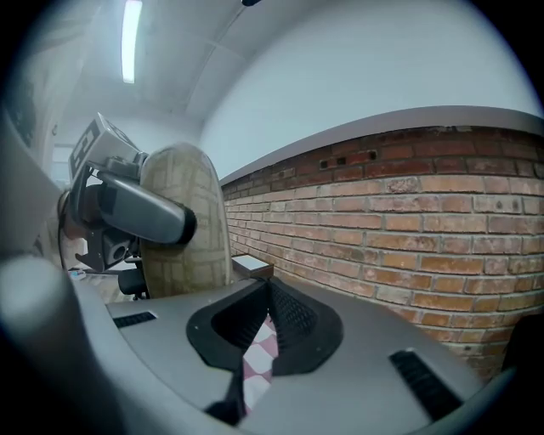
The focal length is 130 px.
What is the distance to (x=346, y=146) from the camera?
0.43 m

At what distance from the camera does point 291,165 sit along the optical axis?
0.63 meters

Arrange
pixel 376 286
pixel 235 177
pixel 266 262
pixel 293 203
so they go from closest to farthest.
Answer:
pixel 376 286 → pixel 266 262 → pixel 293 203 → pixel 235 177

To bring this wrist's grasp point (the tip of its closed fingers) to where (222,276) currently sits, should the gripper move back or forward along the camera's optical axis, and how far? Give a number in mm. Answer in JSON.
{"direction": "back", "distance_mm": 17}

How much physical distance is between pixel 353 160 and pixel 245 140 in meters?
0.62

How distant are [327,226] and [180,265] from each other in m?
0.49

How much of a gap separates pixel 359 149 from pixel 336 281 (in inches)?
19.78

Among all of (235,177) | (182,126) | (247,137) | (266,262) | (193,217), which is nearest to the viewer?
(193,217)

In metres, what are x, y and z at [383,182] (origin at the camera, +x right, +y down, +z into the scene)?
(0.364, -0.111, 0.338)

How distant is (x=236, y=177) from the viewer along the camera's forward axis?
3.086ft

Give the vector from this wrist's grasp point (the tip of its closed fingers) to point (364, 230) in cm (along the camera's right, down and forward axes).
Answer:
(31.5, -0.4, 27.2)

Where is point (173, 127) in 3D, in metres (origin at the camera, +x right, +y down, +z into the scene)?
(-1.864, -1.683, 1.779)

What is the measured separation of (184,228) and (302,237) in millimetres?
532

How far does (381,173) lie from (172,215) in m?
0.52

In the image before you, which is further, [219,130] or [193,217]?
[219,130]

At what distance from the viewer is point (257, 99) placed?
677 millimetres

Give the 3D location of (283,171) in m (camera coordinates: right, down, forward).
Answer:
(0.058, -0.243, 0.672)

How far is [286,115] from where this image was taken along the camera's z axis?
48.2cm

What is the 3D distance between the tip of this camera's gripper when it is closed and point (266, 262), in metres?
0.47

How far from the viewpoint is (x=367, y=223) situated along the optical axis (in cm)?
37.3

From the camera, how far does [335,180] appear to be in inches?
18.36

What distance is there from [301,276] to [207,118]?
9.239 ft

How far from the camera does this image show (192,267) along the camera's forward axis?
0.07m

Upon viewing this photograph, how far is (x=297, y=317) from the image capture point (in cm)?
7.1

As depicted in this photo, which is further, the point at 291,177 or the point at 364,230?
the point at 291,177

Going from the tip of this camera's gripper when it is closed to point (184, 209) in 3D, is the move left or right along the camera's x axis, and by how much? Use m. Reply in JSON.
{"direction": "left", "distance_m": 0.049}

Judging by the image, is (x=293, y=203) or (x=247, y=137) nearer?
(x=293, y=203)
